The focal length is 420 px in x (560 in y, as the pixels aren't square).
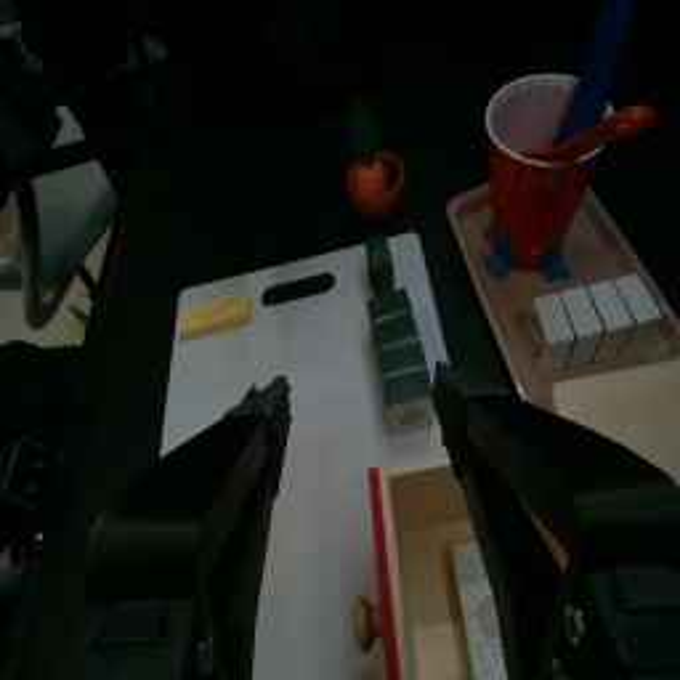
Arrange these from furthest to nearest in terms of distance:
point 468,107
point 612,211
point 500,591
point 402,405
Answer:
point 468,107, point 612,211, point 402,405, point 500,591

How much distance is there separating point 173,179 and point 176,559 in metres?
0.589

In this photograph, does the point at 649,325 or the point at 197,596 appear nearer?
the point at 197,596

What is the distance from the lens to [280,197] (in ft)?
1.744

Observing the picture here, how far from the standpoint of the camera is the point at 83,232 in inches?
31.40

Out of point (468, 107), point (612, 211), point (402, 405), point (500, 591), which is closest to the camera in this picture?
point (500, 591)

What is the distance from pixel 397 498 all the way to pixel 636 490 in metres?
0.206

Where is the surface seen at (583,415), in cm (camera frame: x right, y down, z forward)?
(13.7, 3.3, 23.5)

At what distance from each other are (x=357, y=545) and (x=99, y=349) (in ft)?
1.051

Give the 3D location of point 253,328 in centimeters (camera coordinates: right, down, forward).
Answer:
(-9.1, -0.8, 43.0)

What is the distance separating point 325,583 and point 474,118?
0.482 meters

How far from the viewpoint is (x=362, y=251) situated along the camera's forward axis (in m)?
0.465

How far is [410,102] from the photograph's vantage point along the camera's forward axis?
1.979 feet

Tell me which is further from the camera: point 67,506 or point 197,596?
point 67,506

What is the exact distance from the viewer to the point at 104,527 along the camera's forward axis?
0.235 ft

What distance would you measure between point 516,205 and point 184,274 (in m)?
0.360

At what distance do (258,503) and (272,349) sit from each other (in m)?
0.303

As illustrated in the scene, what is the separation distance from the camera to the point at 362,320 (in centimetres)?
41.7

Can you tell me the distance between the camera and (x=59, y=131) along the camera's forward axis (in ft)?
2.033

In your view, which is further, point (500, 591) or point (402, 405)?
point (402, 405)

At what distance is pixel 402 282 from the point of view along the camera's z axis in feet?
1.428

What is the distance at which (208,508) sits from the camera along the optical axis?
0.245 feet

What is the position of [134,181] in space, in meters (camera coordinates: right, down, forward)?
(-0.298, -0.167, 0.593)
